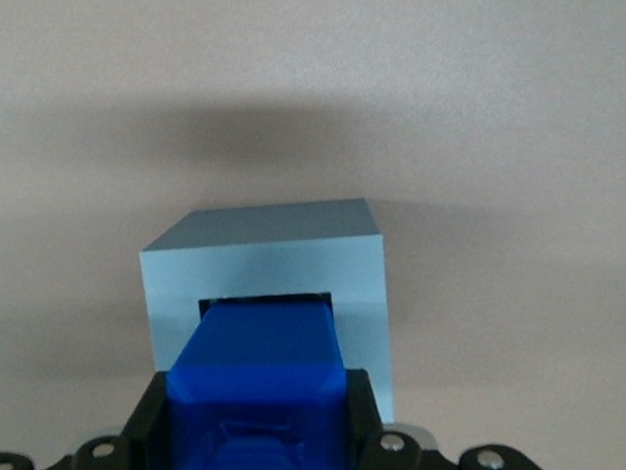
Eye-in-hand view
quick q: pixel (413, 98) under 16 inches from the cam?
yes

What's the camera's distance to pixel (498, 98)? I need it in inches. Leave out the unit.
10.2

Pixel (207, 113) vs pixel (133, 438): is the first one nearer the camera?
no

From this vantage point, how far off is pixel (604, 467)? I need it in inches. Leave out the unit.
11.7

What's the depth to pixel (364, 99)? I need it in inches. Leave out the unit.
10.2

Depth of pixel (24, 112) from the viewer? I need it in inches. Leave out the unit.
10.3

